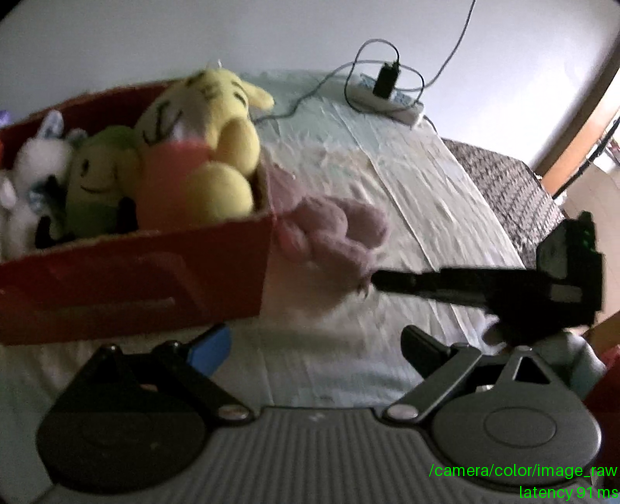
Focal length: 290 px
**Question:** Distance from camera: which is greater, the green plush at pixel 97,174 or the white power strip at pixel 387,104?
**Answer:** the white power strip

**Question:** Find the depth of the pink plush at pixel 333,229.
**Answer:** about 25.8 centimeters

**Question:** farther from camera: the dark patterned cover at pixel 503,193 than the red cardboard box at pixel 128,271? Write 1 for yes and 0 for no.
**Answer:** 1

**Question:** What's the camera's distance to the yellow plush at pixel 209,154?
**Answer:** about 16.2 centimeters

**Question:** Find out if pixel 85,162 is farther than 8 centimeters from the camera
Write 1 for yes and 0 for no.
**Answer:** 1

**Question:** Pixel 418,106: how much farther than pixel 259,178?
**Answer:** about 36.9 centimeters

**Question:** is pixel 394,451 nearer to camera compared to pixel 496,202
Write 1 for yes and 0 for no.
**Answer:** 1

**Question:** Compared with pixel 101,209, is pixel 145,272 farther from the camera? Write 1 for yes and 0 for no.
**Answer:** 0

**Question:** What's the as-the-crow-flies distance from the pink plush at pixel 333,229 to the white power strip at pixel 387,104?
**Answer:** about 39.4 centimeters

